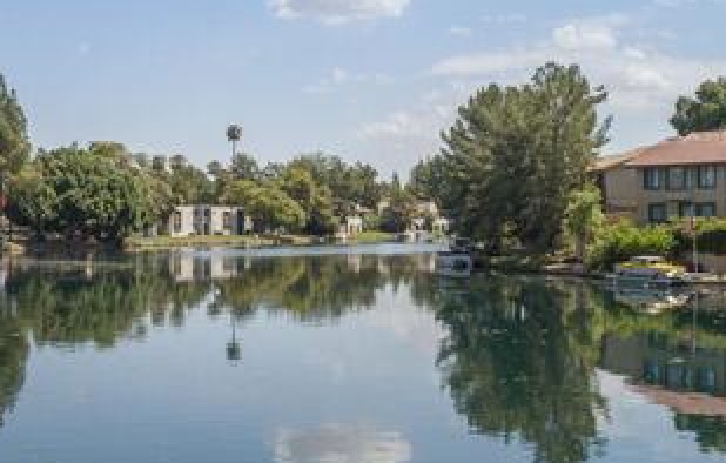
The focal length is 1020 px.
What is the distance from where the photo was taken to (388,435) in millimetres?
25935

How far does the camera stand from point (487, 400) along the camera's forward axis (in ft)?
102

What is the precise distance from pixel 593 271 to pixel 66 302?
4143cm

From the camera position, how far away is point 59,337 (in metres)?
44.2

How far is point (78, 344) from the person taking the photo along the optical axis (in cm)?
4226

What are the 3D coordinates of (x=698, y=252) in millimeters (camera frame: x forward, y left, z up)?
(76521, -23924, -1498)

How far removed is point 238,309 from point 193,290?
14.4m

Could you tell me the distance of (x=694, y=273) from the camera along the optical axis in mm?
74885

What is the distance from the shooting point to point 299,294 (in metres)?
71.1

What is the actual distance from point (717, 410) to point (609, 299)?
35.0m

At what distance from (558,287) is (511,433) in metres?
48.3

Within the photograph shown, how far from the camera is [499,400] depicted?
1228 inches

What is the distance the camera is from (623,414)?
29.5 meters

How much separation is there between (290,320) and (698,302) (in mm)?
25116

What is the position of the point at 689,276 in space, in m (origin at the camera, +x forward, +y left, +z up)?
(72.78, -22.13, -3.03)

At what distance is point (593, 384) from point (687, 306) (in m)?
27.8

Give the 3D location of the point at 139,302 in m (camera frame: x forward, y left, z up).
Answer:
(63.22, 14.01, -4.43)

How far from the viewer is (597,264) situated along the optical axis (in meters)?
82.2
